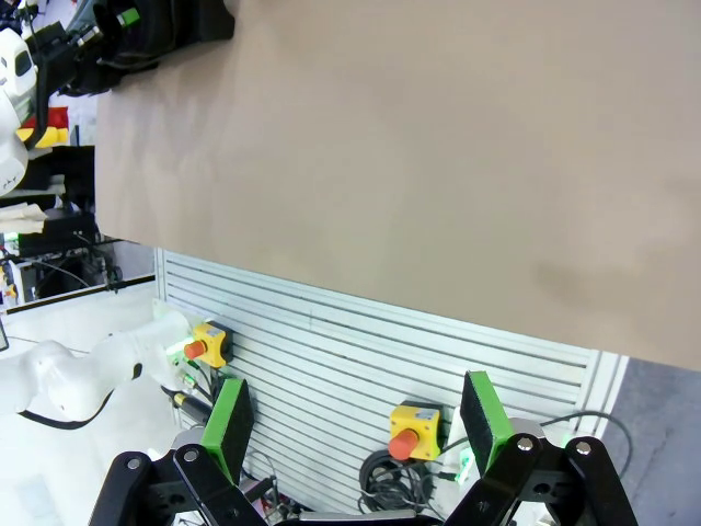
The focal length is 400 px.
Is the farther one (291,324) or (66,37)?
(291,324)

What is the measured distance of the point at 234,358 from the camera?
34.13 inches

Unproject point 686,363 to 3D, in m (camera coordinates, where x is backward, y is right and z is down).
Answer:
(-0.303, 0.351, 0.097)

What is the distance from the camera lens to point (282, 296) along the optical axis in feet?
2.454

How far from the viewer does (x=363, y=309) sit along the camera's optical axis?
658mm

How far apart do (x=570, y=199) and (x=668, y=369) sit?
1119 mm

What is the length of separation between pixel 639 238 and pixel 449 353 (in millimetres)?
342

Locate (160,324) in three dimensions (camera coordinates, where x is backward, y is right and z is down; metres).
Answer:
(-0.872, -0.459, 0.130)

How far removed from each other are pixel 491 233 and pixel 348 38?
29.1cm

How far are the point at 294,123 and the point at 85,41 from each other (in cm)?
30.9

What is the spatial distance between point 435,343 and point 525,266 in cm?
25.0

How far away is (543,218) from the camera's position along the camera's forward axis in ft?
1.201

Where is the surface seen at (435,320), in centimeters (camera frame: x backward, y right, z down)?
(-59.3, 12.7, 7.6)

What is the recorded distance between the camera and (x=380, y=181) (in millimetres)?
452

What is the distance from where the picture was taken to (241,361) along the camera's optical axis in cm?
85.6

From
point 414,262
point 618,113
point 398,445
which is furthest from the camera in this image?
point 398,445

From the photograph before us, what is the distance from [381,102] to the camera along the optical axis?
1.413 feet

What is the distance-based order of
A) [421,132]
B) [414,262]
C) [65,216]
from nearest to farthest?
[421,132] → [414,262] → [65,216]

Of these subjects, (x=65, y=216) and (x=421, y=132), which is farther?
(x=65, y=216)

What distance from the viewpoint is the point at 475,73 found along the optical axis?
369 mm

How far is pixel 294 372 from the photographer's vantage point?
0.774 m

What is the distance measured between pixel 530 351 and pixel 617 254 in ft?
0.762
